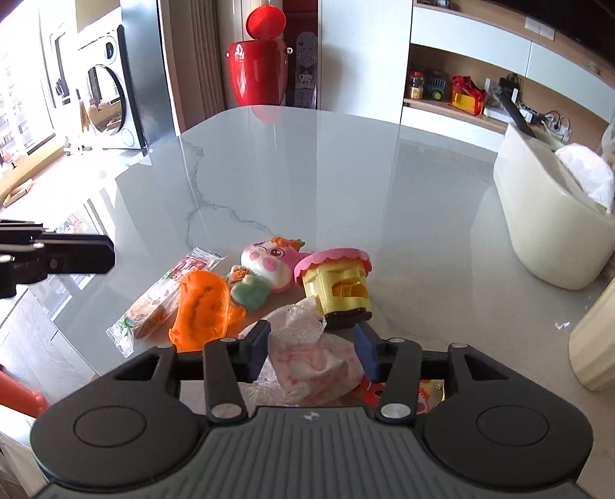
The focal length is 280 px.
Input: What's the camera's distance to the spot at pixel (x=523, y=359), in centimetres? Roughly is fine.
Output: about 16 cm
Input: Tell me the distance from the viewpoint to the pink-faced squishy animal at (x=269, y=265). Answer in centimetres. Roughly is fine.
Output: about 19 cm
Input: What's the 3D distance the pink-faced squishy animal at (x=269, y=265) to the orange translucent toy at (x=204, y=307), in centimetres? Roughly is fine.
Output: about 5 cm
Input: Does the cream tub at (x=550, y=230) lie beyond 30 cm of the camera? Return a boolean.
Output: false
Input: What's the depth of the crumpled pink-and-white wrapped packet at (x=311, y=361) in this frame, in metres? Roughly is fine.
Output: about 0.13 m
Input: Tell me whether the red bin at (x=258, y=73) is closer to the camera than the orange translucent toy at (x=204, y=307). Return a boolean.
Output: false
